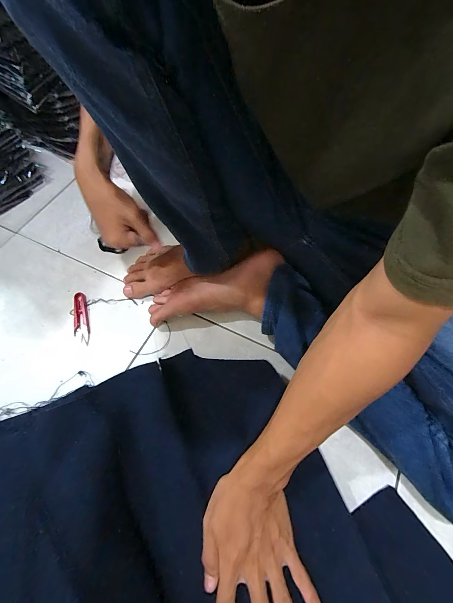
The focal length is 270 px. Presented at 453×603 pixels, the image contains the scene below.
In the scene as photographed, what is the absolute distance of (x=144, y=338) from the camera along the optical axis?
451mm

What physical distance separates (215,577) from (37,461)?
254mm

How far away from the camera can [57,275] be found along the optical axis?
1.704 ft

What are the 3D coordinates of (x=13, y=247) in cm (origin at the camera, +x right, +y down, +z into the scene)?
(-43.9, -11.1, 55.8)

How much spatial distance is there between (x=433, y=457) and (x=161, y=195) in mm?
405

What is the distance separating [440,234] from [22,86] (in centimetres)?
70.1

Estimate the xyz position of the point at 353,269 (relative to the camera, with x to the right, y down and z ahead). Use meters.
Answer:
(0.162, -0.041, 0.345)

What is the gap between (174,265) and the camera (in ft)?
1.532

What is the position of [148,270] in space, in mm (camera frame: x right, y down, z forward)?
(-139, -55, 482)

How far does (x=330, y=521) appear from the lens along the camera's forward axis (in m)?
0.318

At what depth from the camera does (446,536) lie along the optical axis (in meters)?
0.316

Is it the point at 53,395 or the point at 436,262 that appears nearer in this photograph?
the point at 436,262

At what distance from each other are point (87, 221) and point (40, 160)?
203 mm

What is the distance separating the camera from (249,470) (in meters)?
0.308

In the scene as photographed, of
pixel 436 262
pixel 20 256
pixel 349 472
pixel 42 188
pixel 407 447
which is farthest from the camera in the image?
pixel 42 188

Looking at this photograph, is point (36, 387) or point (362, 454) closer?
point (362, 454)

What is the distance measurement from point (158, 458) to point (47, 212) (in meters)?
0.567

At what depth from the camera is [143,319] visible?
467 millimetres

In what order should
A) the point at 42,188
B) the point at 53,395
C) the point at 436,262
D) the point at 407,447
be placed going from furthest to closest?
1. the point at 42,188
2. the point at 53,395
3. the point at 407,447
4. the point at 436,262

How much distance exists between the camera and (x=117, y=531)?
0.310 m

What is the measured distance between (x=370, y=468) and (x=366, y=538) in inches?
2.94

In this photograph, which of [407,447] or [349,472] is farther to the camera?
[349,472]

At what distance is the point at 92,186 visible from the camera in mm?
357
